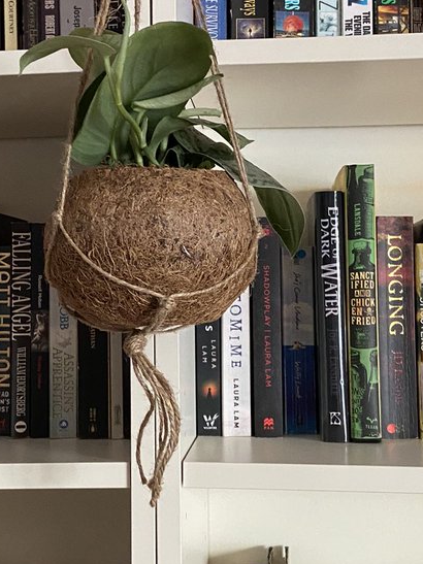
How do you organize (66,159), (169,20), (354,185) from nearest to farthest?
1. (66,159)
2. (169,20)
3. (354,185)

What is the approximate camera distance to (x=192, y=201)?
579mm

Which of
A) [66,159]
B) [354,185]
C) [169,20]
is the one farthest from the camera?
[354,185]

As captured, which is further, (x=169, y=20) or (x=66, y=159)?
(x=169, y=20)

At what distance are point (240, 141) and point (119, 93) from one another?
0.13 metres

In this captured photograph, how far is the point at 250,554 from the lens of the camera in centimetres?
108

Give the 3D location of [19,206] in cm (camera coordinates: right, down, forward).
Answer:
(-23, -9, 111)

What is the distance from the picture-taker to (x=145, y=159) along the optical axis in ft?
2.03

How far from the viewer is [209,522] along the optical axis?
3.48ft

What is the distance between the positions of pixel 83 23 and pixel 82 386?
0.37 meters

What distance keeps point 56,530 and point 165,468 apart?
17.6 inches

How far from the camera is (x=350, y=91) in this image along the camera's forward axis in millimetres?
910

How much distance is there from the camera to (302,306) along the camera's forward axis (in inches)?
38.9

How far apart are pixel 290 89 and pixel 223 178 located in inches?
11.8

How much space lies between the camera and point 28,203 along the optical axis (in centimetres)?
111

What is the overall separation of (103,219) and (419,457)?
386 millimetres

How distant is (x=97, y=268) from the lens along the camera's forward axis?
1.89 feet

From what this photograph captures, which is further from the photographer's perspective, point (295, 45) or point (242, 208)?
point (295, 45)

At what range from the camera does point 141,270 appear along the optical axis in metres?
0.57

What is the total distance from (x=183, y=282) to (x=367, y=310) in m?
0.37

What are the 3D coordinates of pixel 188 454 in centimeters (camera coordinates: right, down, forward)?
(-2, 15, 82)

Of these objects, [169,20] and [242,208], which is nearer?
[242,208]

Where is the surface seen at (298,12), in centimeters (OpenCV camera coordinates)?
(9, -26, 93)
